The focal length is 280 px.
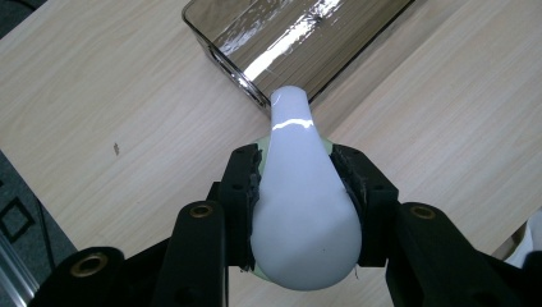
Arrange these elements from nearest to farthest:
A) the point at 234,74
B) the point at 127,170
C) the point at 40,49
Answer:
the point at 234,74 → the point at 127,170 → the point at 40,49

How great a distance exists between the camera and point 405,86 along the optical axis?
1.086 ft

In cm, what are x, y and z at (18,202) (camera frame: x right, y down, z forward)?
(-89.5, 17.3, 97.5)

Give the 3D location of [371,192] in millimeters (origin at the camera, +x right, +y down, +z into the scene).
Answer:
(27, 11, 76)

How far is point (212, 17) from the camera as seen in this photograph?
0.307m

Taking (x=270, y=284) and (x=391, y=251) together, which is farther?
(x=270, y=284)

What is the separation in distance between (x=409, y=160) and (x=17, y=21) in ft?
4.752

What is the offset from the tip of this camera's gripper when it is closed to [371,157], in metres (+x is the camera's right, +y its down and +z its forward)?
(0.108, -0.002, 0.211)

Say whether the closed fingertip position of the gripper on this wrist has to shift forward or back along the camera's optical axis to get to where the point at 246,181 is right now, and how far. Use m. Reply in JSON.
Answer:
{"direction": "back", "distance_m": 0.031}

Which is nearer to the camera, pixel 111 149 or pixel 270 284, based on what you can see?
pixel 270 284

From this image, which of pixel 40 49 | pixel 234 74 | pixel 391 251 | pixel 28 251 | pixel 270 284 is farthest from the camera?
pixel 28 251

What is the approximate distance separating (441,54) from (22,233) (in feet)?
4.308

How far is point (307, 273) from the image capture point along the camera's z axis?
7.7 centimetres

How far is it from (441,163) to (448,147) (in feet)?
0.065

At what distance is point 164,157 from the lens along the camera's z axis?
0.336m

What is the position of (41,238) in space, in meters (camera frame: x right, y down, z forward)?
(-0.803, 0.297, 0.963)

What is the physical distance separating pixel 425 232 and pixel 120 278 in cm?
6.7

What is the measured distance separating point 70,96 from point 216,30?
205 millimetres

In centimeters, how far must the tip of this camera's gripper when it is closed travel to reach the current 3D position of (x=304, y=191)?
2.8

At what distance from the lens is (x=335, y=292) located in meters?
0.310

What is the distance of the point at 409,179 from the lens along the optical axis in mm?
320

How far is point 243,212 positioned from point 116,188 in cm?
31.4

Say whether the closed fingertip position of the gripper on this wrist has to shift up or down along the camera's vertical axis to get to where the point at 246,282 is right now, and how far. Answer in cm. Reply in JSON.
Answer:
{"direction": "down", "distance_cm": 13.9}

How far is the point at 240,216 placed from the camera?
3.09 inches

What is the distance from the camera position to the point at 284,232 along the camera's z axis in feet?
0.260

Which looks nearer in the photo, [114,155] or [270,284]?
[270,284]

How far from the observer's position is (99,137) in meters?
0.343
